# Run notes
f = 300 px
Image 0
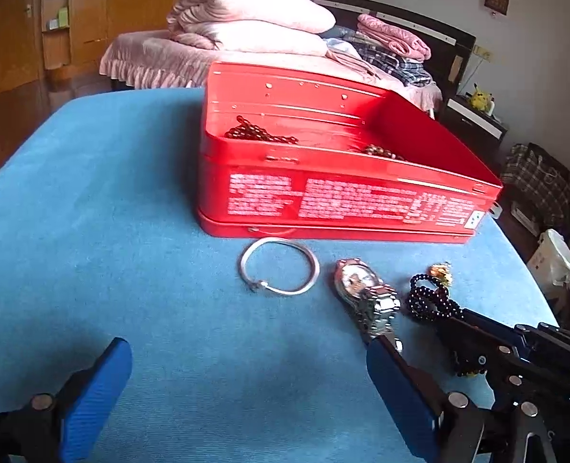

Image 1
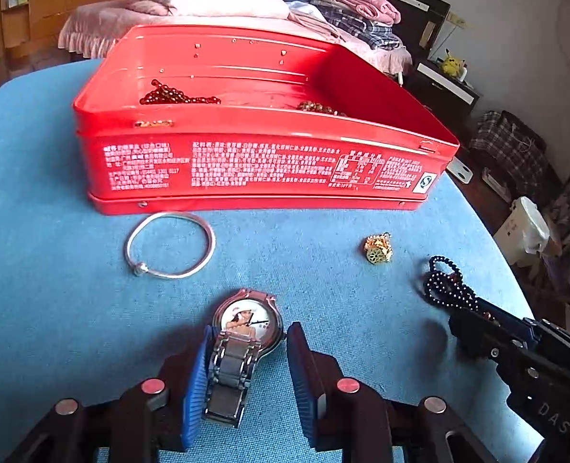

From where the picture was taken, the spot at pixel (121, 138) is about 11.6 cm away.
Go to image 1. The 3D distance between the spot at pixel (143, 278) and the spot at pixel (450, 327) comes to 17.7 cm.
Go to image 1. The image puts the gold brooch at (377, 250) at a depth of 17.7 cm.
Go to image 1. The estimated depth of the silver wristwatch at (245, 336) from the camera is 11.0 cm.
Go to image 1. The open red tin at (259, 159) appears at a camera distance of 15.0 cm.
